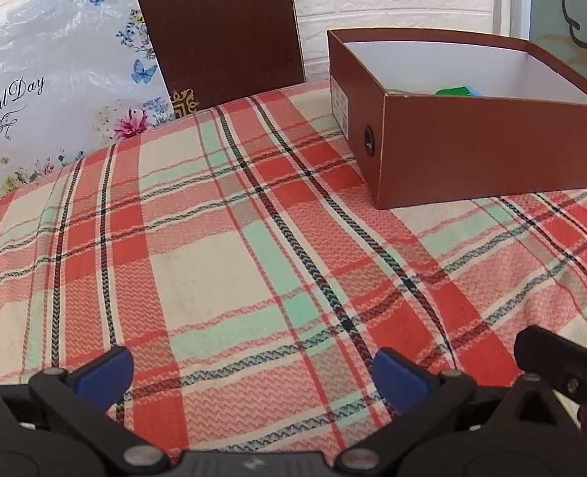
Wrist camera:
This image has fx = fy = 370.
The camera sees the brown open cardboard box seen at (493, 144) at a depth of twenty-five centimetres.
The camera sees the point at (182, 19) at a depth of thirty-nine centimetres.
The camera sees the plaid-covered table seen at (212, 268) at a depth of twenty-six centimetres.
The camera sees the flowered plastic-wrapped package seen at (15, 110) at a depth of thirty-six centimetres.
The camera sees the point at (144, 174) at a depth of thirty-six centimetres.
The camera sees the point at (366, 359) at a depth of twenty centimetres.
